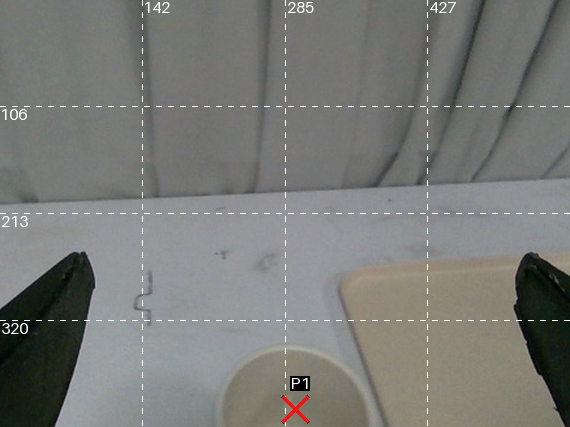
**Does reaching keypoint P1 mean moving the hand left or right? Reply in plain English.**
To center on keypoint P1, the arm must translate right.

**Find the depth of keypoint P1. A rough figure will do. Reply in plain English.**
The image puts keypoint P1 at a depth of 15 inches.

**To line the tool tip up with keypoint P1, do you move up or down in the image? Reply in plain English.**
In the gripper's camera frame, the direction toward keypoint P1 is down.

